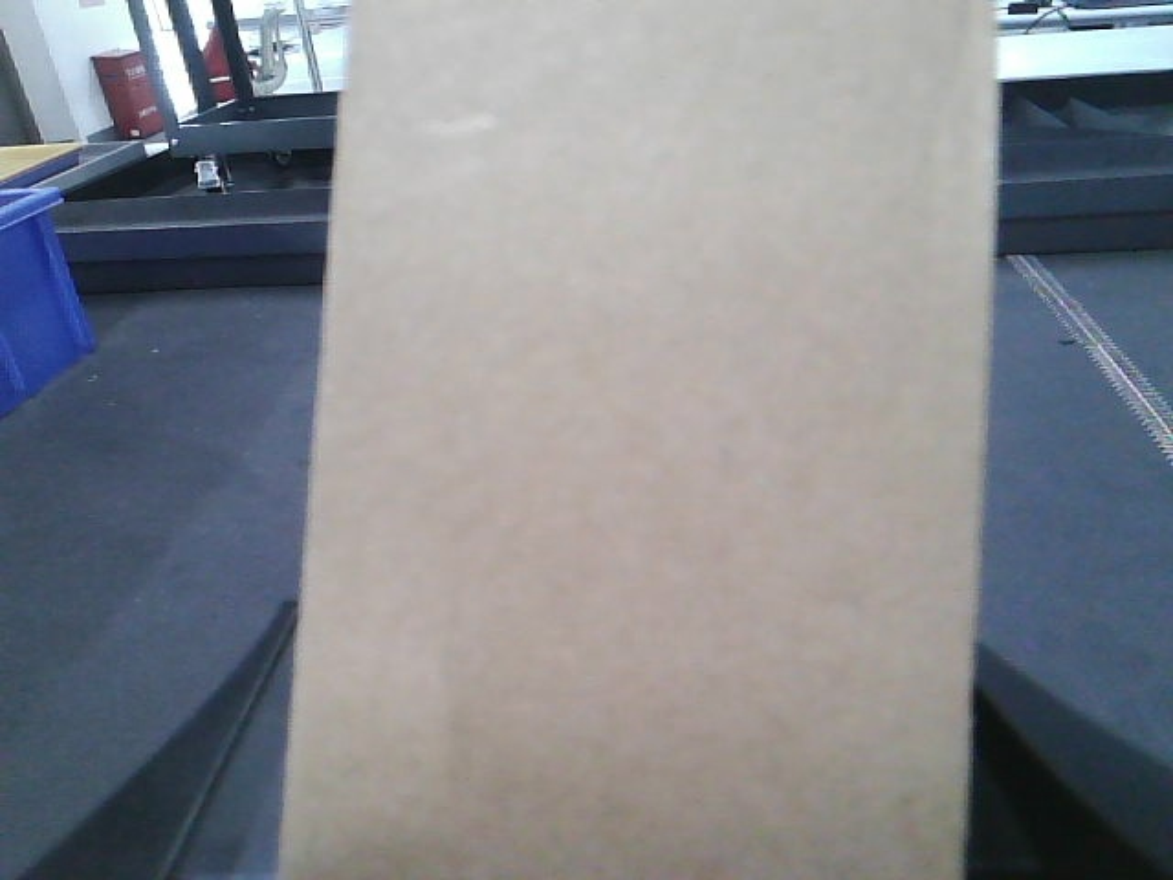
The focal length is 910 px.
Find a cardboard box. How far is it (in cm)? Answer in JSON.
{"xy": [642, 477], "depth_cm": 7.6}
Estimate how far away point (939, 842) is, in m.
0.075
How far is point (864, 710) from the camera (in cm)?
7.5
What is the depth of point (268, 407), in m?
0.846
